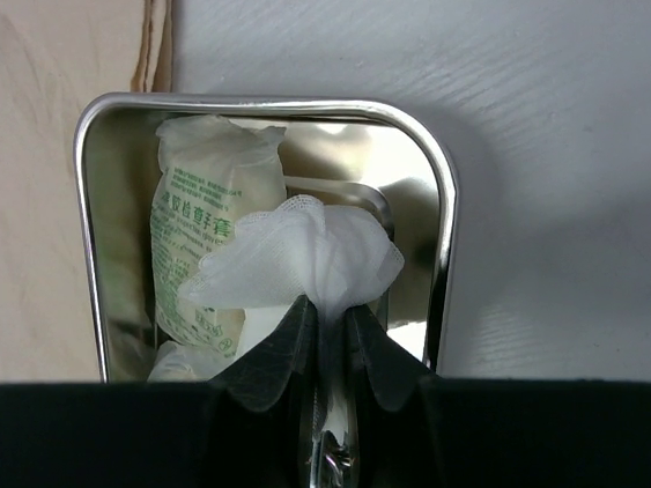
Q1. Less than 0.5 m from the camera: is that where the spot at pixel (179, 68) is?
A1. Yes.

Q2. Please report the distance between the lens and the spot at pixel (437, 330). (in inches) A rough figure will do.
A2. 6 in.

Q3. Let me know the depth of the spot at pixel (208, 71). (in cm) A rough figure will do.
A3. 20 cm.

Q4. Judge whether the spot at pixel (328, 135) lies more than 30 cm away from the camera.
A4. No.

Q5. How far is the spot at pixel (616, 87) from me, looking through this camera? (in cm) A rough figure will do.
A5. 13 cm.

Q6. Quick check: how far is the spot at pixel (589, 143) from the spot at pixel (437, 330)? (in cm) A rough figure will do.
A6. 8 cm.

